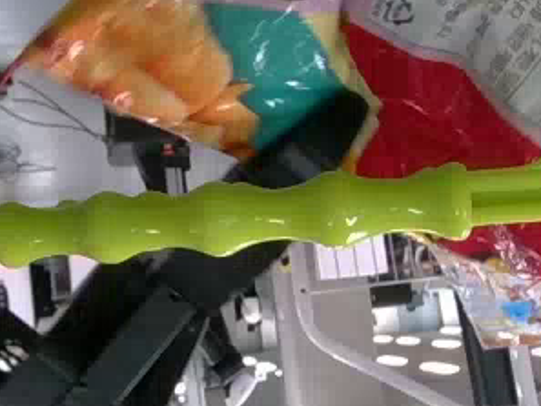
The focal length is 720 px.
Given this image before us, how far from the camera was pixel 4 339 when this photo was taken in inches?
12.25

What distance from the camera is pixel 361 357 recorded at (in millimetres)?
815

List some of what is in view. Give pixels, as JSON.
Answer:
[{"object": "basket handles", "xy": [221, 221]}]

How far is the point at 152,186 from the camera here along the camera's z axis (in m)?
3.01

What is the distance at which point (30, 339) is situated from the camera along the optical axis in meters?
0.31

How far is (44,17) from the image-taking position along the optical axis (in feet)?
7.62

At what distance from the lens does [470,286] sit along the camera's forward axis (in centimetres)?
76.7

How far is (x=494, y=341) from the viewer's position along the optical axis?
0.81 metres
